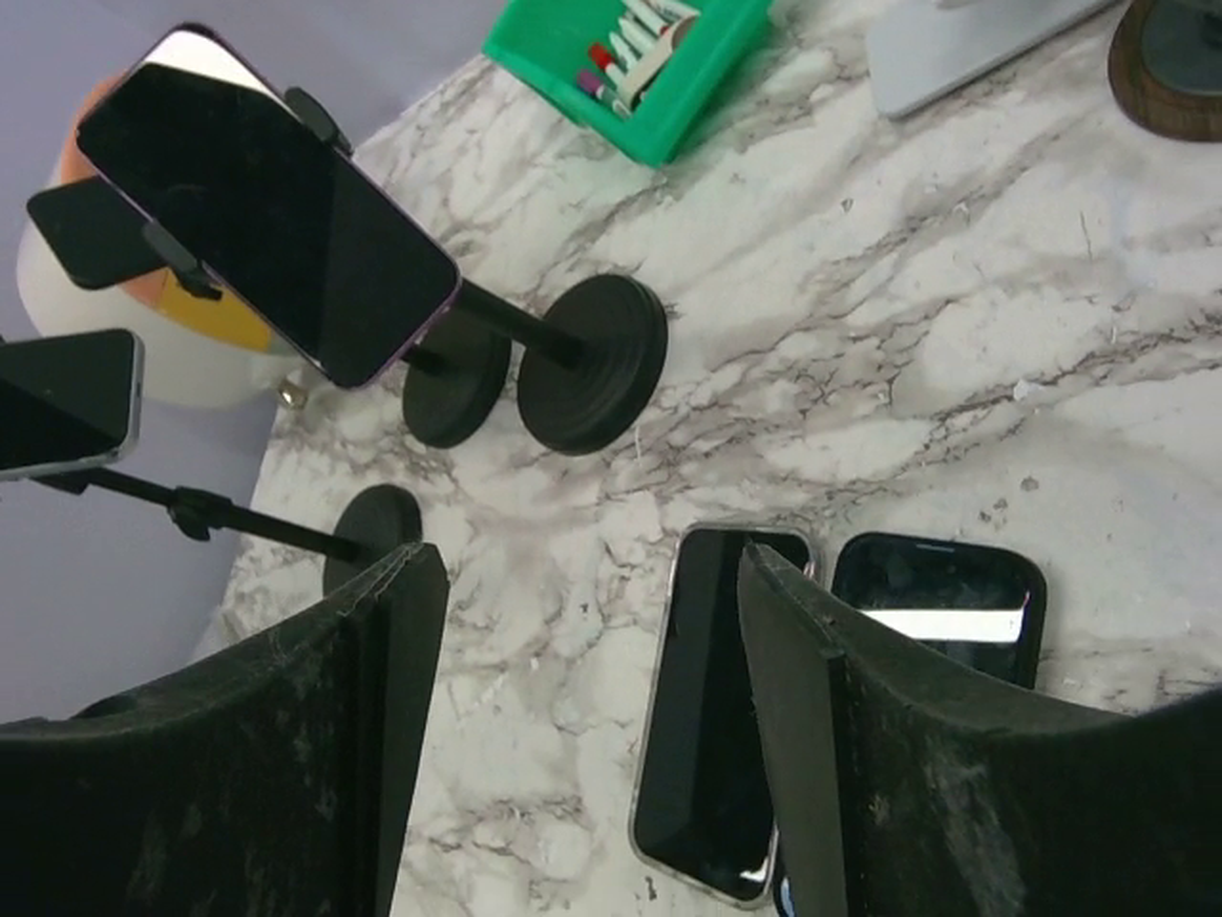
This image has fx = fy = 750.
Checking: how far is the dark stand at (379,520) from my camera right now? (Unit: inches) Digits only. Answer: 21.4
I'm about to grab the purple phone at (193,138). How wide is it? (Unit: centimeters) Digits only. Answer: 6.9
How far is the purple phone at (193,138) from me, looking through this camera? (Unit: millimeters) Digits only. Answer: 288
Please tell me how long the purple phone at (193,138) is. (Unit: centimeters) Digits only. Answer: 14.8
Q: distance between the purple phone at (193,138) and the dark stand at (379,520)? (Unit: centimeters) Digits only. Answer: 30.6
